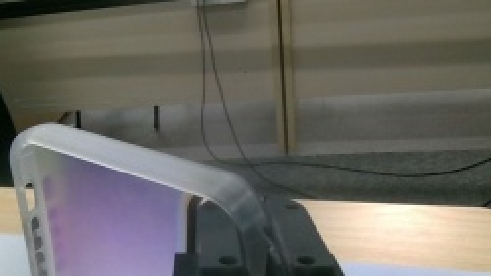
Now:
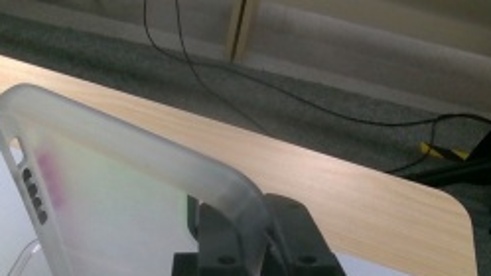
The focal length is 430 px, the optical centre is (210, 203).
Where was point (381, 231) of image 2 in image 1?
[437, 248]
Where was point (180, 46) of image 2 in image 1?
[239, 153]
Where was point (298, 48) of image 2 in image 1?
[344, 127]
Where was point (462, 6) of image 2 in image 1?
[483, 52]
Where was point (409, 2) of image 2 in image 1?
[431, 63]
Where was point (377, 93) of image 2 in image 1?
[431, 146]
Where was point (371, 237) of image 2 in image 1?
[430, 253]
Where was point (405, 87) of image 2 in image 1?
[457, 134]
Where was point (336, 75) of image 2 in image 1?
[386, 141]
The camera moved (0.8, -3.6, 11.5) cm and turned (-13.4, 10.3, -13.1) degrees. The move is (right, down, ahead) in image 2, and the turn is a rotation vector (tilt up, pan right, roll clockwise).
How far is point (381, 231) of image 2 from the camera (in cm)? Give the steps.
In image 1: (437, 248)
Lens distortion: small
Without the rotation = (437, 248) rotated by (13.4, -10.3, 13.1) degrees = (341, 186)
Disparity in y = 186 - 231 = -45 px
Pixels from centre = 186 - 203 = -17 px
Depth = (focal length · move down - pixels from centre · move ahead) / disparity = (430 · (-3.6) - (-17) · 11.5) / (-45) = (-1548 - (-195.5)) / (-45) = -1352.5 / (-45) = 30.1 cm
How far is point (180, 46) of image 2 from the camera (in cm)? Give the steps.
In image 1: (239, 153)
Lens distortion: small
Without the rotation = (239, 153) rotated by (13.4, -10.3, 13.1) degrees = (184, 46)
Disparity in x = 184 - 180 = 4 px, too small to triangulate
Estimated depth ≈ 154.0 cm
